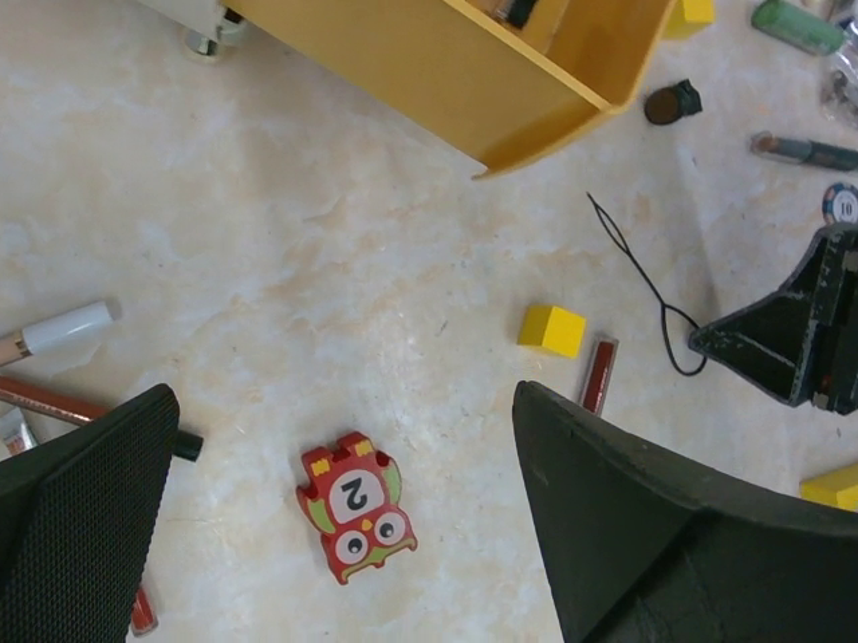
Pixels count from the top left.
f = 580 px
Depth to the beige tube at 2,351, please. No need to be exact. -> 27 cm
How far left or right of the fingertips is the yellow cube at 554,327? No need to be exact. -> Right: 12 cm
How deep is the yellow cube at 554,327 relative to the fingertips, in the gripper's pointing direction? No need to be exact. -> 13 cm
